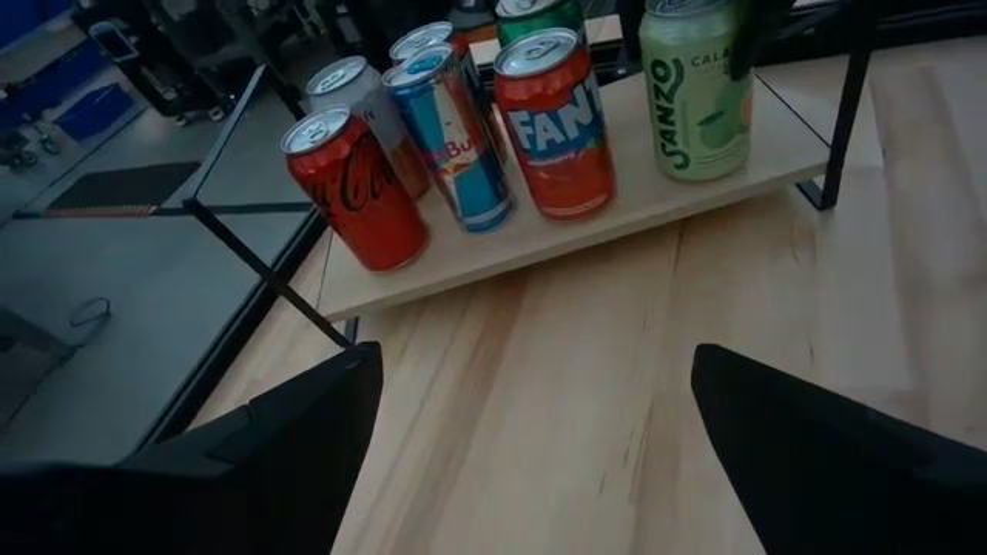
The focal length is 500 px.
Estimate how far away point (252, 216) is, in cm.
258.3
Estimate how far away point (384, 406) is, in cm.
38.4
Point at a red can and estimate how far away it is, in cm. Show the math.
Location: (358, 188)
Endpoints: (306, 117), (408, 262)
Span in the image = √((408 − 306)² + (262 − 117)²) = 177 px
Actual span ≈ 13.0 cm
Depth = focal length × actual span ÷ span in the image = 500 × 13.0 ÷ 177 = 36.7 cm
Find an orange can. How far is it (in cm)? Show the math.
Location: (554, 122)
Endpoints: (532, 32), (573, 219)
Span in the image = √((573 − 532)² + (219 − 32)²) = 191 px
Actual span ≈ 12.8 cm
Depth = focal length × actual span ÷ span in the image = 500 × 12.8 ÷ 191 = 33.5 cm
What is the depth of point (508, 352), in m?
0.378
